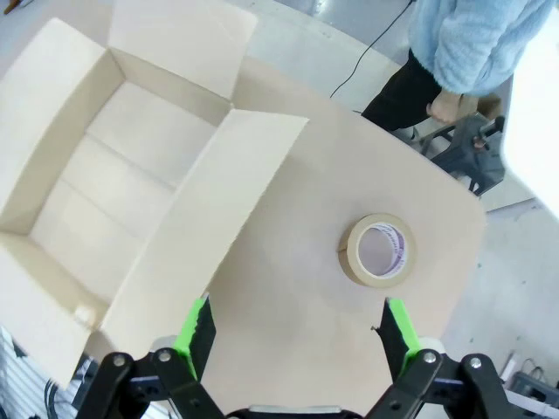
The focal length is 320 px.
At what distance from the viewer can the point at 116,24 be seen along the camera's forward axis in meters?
0.363

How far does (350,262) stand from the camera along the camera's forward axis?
1.413 feet

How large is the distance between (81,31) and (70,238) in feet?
1.529

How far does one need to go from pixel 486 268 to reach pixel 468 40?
1.390m

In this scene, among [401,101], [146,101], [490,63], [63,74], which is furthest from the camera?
[401,101]

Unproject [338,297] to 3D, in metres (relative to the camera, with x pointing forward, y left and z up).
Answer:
(0.471, -0.091, -0.126)

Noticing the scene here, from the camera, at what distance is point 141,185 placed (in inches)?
18.44

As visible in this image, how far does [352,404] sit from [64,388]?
1.476ft

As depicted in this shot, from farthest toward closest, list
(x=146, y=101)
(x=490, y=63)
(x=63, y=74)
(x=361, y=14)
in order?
(x=361, y=14) → (x=490, y=63) → (x=146, y=101) → (x=63, y=74)

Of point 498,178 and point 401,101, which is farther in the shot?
point 498,178

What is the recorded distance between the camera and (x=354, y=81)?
5.036 ft

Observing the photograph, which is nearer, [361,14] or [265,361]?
[265,361]

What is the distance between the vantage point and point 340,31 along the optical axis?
1591mm

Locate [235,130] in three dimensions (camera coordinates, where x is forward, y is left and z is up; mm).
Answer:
(375, 55, 107)

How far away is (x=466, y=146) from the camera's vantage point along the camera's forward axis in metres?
1.090

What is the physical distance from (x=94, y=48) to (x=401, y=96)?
3.009ft

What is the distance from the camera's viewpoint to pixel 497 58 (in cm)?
52.6

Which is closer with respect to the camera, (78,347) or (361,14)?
(78,347)

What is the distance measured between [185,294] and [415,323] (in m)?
0.383

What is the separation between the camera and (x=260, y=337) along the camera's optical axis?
0.451 metres

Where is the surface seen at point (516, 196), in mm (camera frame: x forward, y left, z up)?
(1537, -1460, 122)

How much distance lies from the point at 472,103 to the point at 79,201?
1.612 m

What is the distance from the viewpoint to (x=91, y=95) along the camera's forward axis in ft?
1.411
